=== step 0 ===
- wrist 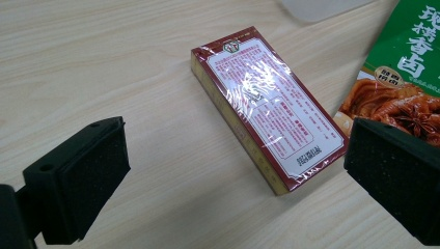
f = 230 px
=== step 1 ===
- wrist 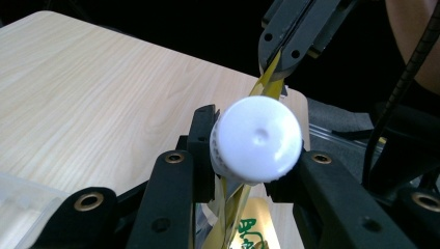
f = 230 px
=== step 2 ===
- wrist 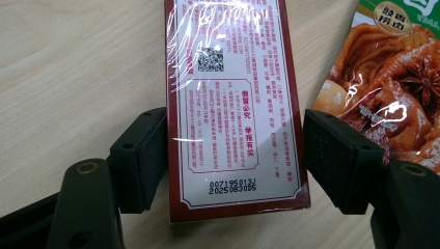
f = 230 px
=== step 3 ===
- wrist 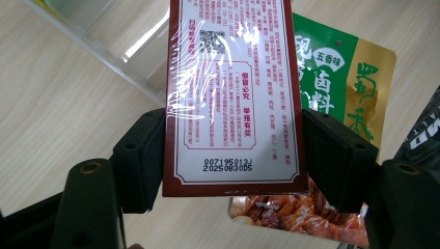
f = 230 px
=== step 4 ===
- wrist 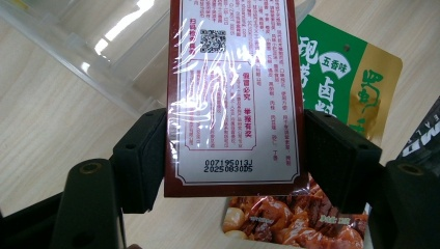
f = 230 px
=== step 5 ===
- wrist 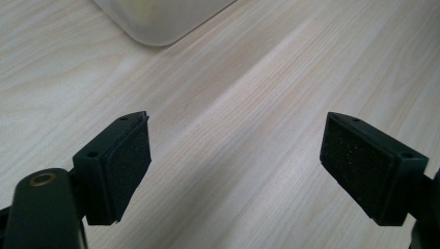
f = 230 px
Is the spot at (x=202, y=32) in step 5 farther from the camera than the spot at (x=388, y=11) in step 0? No.
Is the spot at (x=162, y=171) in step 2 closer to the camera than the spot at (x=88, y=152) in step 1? Yes.
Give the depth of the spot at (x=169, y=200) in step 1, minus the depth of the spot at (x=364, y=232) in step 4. -0.188 meters.
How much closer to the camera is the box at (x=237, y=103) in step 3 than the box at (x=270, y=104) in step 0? 0.067 meters.
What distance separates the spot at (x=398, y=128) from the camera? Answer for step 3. 0.268 meters.
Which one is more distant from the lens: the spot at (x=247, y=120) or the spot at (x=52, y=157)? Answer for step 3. The spot at (x=52, y=157).
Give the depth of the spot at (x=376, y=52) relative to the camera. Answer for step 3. 0.261 meters.
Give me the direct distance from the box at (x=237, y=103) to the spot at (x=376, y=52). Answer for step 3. 0.259 meters.
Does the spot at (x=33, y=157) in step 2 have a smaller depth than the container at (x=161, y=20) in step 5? Yes.
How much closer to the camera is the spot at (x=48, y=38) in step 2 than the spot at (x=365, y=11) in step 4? 0.139 meters.
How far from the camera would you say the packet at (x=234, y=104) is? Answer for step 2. 0.087 meters.
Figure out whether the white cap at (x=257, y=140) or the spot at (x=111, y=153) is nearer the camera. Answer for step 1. The white cap at (x=257, y=140).
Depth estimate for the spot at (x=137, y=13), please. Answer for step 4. 0.197 meters.
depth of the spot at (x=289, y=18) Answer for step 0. 0.225 meters.
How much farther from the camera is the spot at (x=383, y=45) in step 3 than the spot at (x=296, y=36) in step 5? 0.074 meters.
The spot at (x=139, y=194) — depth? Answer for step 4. 0.071 meters.
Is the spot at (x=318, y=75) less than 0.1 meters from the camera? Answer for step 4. No.
